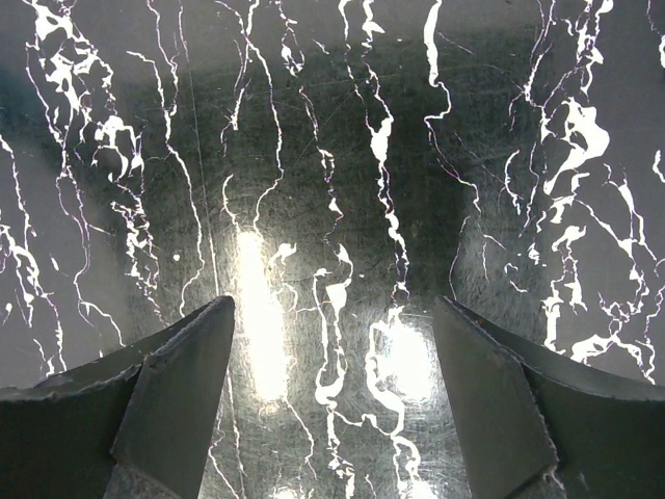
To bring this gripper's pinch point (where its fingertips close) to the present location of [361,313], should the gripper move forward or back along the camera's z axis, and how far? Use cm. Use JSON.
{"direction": "forward", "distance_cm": 13.9}

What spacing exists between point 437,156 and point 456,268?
75 millimetres

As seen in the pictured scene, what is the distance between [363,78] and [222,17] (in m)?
0.10

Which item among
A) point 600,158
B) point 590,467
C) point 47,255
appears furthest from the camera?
point 47,255

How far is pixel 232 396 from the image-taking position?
0.31 metres

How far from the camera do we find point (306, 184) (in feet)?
0.91

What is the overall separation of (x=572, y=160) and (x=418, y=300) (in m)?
0.13

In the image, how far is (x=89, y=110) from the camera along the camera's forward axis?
0.29 metres

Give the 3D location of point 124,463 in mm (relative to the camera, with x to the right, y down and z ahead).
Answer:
(-39, 39, 74)

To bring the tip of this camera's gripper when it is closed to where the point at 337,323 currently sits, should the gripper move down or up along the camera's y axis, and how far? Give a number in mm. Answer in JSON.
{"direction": "down", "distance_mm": 31}

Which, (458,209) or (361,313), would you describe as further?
(361,313)

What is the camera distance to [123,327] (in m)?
0.32

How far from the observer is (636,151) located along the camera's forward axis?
24.7 centimetres

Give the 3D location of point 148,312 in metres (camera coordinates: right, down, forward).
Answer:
(-0.144, 0.045, 0.310)

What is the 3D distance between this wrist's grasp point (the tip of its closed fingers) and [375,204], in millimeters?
138

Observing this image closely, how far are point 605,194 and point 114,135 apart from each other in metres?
0.33

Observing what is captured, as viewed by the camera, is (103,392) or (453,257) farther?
(453,257)

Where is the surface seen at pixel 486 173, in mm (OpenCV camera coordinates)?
(97, -52, 261)

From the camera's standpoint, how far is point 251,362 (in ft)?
1.00

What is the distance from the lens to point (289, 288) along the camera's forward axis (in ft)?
0.96

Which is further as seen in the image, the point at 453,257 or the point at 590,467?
the point at 453,257

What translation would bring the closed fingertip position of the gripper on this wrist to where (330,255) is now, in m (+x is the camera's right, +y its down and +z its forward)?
(-0.002, -0.018, 0.135)

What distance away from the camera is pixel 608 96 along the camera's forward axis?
0.24 m

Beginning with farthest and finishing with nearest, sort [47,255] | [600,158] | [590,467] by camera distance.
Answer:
[47,255] → [600,158] → [590,467]

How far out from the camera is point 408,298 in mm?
281

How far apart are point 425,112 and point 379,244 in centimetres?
9.0
